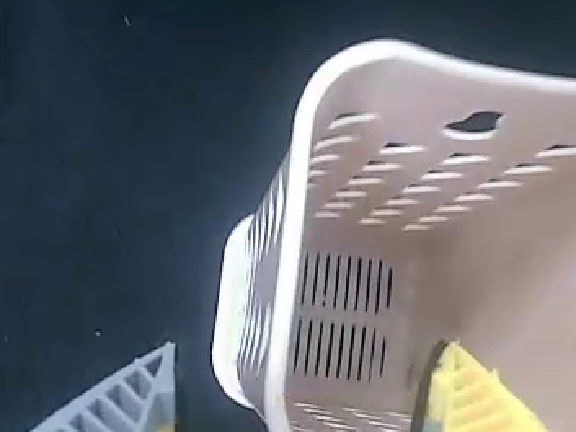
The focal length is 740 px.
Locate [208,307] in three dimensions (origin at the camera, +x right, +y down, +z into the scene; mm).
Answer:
(-29, 33, 269)

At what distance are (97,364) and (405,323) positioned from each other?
0.111m

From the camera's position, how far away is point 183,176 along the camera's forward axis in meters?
0.276

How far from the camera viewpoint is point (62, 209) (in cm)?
26.8

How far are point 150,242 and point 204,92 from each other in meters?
0.061

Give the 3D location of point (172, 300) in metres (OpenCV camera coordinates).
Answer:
(-0.042, 0.031, 0.267)

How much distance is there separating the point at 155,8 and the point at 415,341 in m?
0.158

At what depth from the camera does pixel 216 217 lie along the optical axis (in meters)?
0.275

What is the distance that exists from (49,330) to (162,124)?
0.282 feet

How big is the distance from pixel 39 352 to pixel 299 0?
166mm

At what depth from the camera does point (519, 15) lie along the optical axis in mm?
307

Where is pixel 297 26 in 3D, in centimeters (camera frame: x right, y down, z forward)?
(0.4, -7.3, 29.3)

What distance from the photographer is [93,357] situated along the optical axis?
26.0 centimetres

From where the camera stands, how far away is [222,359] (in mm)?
261

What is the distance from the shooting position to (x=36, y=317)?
0.853ft

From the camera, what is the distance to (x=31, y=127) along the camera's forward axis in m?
0.272

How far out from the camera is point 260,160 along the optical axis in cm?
28.1
